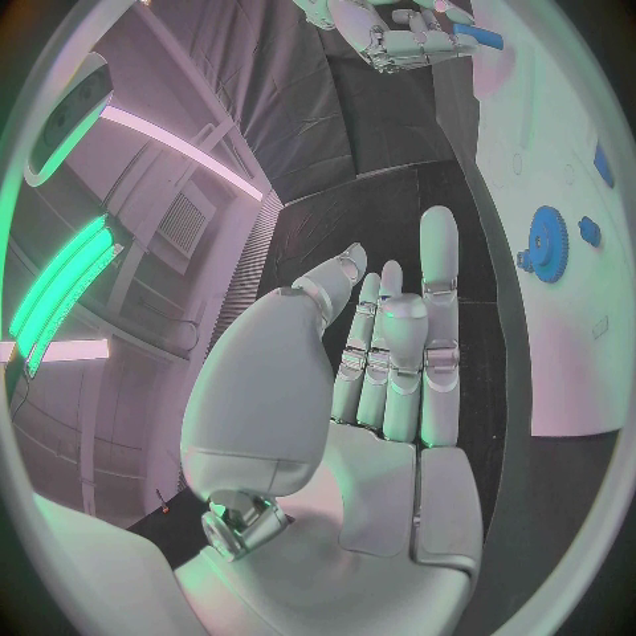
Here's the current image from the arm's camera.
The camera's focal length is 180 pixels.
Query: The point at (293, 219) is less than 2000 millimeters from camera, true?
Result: Yes
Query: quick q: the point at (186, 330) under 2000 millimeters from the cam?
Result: Yes
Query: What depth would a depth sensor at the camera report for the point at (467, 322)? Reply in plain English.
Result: Around 598 millimeters.
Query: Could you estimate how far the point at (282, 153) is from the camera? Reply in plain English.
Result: Roughly 1007 millimeters.
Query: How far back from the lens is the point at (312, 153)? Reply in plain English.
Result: The depth is 988 millimeters.
